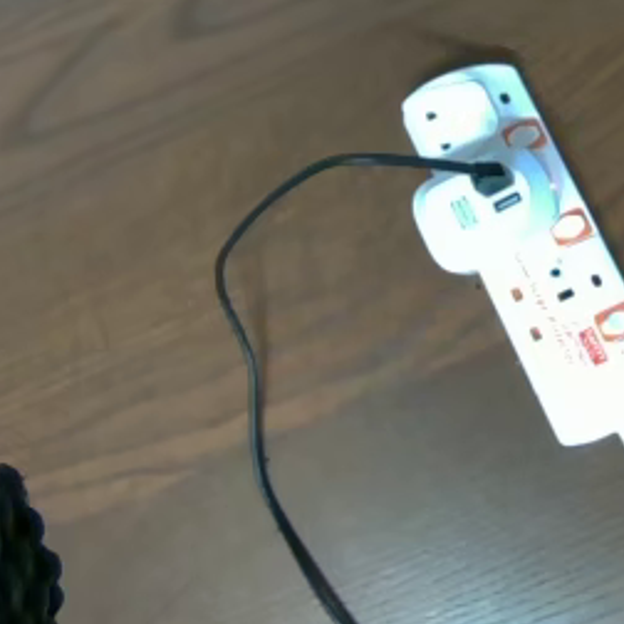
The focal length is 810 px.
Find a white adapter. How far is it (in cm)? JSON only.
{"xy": [511, 231], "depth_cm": 39.1}
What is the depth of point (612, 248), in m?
0.437
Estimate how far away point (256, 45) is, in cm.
49.5
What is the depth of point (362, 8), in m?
0.483
